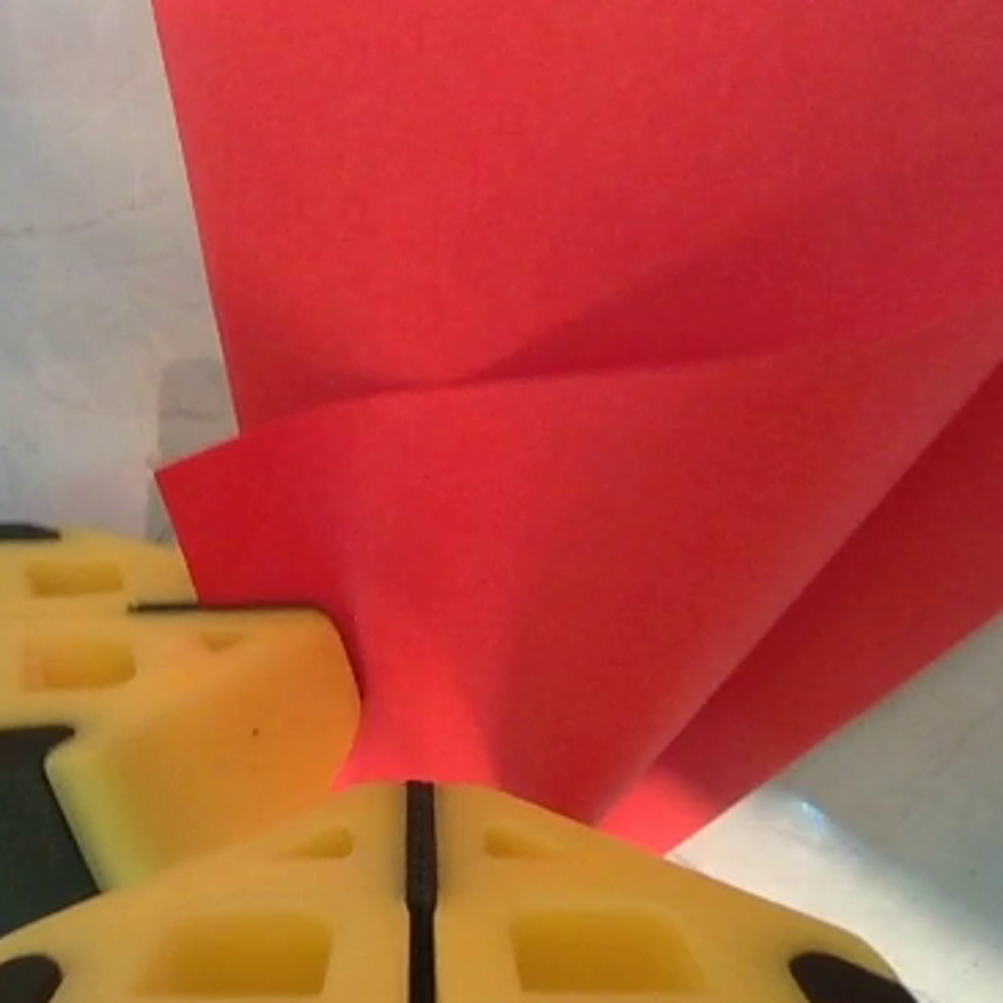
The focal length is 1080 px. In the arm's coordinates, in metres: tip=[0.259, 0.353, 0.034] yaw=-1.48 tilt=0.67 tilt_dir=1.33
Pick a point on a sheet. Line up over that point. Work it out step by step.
Sheet: pixel (693, 182)
Going straight down, the gripper lands at: (535, 746)
Gap right in the picture ≈ 0.013 m
Gap up in the picture ≈ 0.055 m
Picture right, in the arm's axes = (cos(yaw), sin(yaw)) = (cos(-1.48), sin(-1.48)) = (0.091, -0.996)
Picture up, in the arm's axes = (-sin(yaw), cos(yaw)) = (0.996, 0.091)
Move = gap right × picture right + gap up × picture up = 0.013 × (0.091, -0.996) + 0.055 × (0.996, 0.091) = (0.056, -0.008) m
Target = tip + move = (0.259, 0.353) + (0.056, -0.008) = (0.315, 0.345) m
Length of the move = √(0.056² + (-0.008)²) = 0.057 m
Lined up before the move (within 0.02 m)? 0.057 ≥ 0.02, so no
